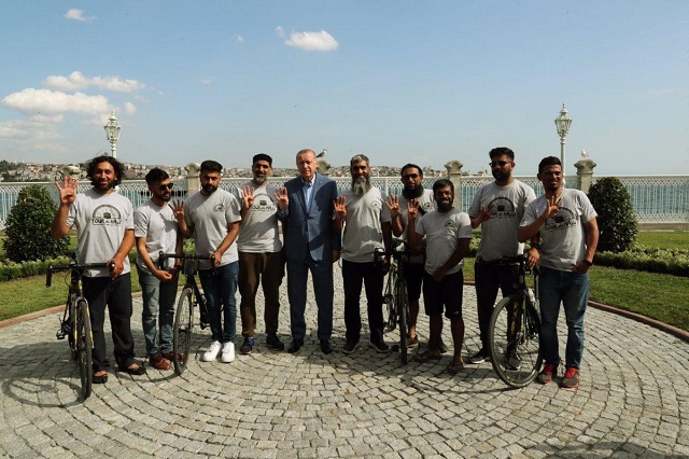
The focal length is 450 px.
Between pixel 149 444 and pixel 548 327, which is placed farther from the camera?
pixel 548 327

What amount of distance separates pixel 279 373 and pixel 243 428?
1.07 meters

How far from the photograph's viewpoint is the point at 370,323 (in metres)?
5.17

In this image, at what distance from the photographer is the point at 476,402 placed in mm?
3875

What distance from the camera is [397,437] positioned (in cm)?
333

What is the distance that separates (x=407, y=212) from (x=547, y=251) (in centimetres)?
148

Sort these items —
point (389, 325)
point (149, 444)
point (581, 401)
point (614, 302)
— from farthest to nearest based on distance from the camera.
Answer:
1. point (614, 302)
2. point (389, 325)
3. point (581, 401)
4. point (149, 444)

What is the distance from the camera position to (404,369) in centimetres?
465

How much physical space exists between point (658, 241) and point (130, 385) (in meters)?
15.7

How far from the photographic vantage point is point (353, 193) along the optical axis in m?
4.97

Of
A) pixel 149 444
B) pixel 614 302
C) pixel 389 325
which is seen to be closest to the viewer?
pixel 149 444

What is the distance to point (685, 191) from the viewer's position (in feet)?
60.7

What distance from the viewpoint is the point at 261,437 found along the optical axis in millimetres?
3336

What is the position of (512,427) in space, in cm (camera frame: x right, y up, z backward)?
(129, -151, -345)

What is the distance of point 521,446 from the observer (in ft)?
10.5

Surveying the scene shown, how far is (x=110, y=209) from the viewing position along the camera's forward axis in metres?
4.25

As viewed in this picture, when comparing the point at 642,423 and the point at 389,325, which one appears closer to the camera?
the point at 642,423

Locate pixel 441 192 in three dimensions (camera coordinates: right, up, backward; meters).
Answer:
(0.96, 0.37, -4.44)

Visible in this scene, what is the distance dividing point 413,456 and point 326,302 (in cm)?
232

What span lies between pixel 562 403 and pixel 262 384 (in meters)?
2.67

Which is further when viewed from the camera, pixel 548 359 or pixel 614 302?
pixel 614 302

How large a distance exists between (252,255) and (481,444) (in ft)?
9.87

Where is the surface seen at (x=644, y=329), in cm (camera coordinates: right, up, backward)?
(393, -130, -591)
